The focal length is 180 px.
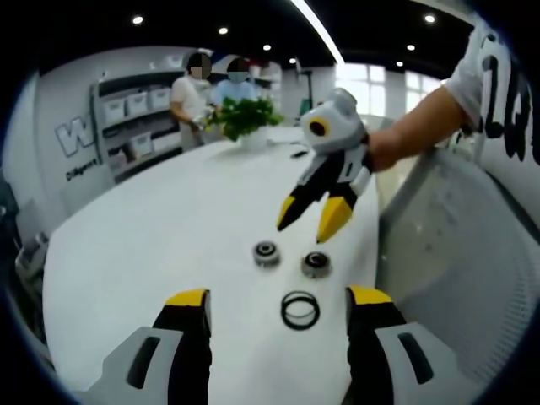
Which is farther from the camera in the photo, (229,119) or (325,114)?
(229,119)

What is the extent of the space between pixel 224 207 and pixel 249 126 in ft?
1.86

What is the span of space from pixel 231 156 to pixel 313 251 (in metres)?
0.72

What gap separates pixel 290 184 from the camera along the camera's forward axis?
1.644ft

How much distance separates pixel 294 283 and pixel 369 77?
18.433 ft

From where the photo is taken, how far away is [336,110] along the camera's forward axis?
7.26 inches

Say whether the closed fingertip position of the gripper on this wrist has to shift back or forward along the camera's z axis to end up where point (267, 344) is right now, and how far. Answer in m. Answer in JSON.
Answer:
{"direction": "forward", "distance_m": 0.039}

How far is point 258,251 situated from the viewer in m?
0.26

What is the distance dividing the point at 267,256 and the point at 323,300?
0.10 metres

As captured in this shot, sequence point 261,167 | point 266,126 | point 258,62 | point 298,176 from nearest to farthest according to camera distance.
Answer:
point 298,176
point 261,167
point 266,126
point 258,62

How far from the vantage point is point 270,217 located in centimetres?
36.8

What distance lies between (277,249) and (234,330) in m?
0.13

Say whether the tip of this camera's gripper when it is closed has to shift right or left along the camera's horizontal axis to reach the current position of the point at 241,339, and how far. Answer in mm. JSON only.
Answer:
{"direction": "left", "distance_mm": 42}

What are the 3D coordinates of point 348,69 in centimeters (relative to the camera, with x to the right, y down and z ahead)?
(207.1, -394.3, 372.3)

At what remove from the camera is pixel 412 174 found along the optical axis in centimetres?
27.9

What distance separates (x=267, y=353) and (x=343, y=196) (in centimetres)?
18.8

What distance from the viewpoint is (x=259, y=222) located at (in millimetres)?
355

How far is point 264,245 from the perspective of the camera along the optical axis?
268mm

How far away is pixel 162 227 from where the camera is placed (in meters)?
0.36

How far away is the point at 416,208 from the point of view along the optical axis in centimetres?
26.1

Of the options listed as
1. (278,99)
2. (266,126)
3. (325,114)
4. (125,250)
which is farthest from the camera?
(278,99)

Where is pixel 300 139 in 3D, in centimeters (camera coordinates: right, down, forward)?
(16.4, -44.2, 111.3)

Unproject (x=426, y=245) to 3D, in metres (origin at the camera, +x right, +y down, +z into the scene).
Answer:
(0.236, 0.061, 0.203)

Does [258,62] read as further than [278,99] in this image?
No

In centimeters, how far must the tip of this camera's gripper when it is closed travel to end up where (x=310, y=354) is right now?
10.6

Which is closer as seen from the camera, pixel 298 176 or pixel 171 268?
pixel 171 268

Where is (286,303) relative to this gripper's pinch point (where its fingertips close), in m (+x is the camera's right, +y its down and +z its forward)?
(0.010, 0.061, 0.085)
